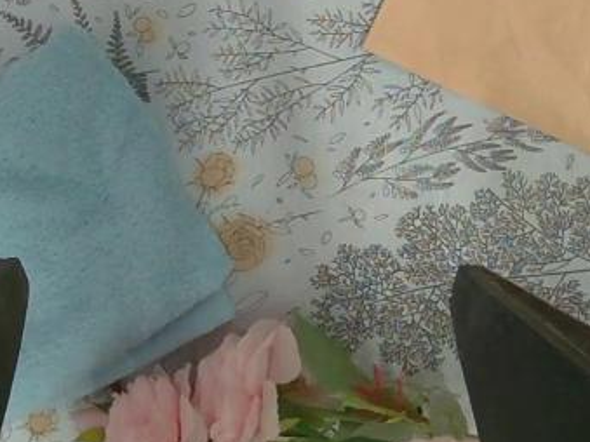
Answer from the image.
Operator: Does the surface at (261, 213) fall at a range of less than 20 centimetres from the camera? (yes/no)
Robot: no
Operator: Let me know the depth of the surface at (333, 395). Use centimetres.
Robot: The distance between the lens and the surface at (333, 395) is 36.7 centimetres.
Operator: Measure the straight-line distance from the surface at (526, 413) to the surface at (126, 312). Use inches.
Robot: The distance from the surface at (526, 413) to the surface at (126, 312) is 10.6 inches.
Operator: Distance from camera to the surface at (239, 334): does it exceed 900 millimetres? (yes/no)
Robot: no
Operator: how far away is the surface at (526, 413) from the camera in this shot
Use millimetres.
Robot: Along the camera's viewing axis, the surface at (526, 413) is 114 millimetres out.
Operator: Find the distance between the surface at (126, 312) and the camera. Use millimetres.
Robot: From where the picture was taken, the surface at (126, 312) is about 358 millimetres away.
